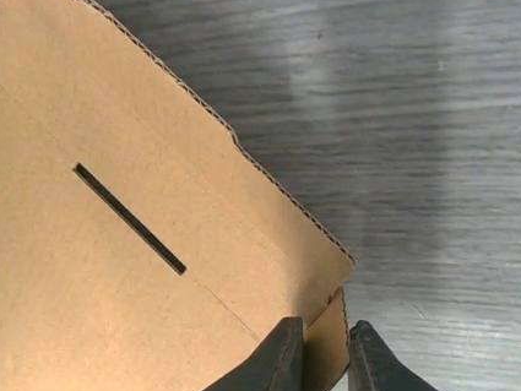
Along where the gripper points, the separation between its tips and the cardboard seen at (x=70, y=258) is 3.7 centimetres.
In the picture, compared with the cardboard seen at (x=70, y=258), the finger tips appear lower.
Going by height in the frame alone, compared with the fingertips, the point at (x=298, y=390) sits lower.
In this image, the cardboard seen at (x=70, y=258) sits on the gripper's left.
